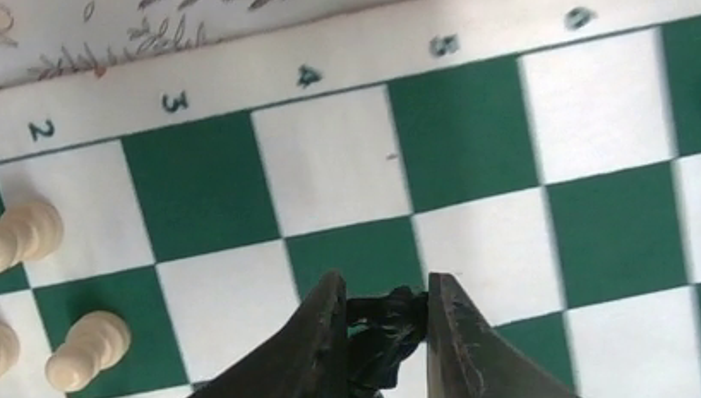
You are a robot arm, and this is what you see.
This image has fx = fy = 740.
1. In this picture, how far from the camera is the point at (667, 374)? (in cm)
The point at (667, 374) sits about 21.1 cm away.
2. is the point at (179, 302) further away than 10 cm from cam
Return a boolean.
True
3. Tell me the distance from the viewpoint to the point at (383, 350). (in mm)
The point at (383, 350) sits about 147 mm away.
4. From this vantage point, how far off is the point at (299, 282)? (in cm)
That's 21.1 cm.
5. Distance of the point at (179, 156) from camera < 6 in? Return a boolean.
False
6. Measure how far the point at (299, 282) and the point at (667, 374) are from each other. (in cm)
It's about 11.1 cm.
